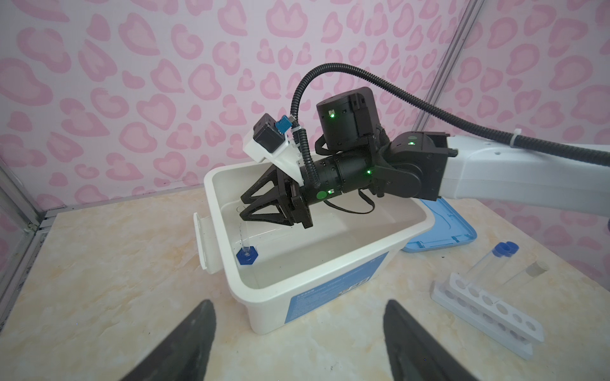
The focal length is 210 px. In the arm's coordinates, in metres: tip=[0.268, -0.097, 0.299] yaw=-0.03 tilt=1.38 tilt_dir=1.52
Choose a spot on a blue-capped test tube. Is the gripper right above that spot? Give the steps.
Blue-capped test tube: pixel (491, 266)
Where the gripper would land: below the picture
Gap right in the picture: about 0.343 m
Gap up in the picture: about 0.154 m
Picture right, in the arm's axes = (cos(yaw), sin(yaw)) = (cos(-0.03), sin(-0.03)) = (1.000, -0.030)
Picture up, in the arm's axes = (-sin(yaw), cos(yaw)) = (0.030, 1.000)
Move = gap right * picture right + gap up * picture up = 0.343 * (1.000, -0.030) + 0.154 * (0.030, 1.000) = (0.348, 0.144) m
Target = tip + move = (0.268, -0.097) + (0.348, 0.144) = (0.616, 0.047) m
Length of the move = sqrt(0.348^2 + 0.144^2) = 0.377 m
Lined up (within 0.02 m)? 0.377 >= 0.02, so no
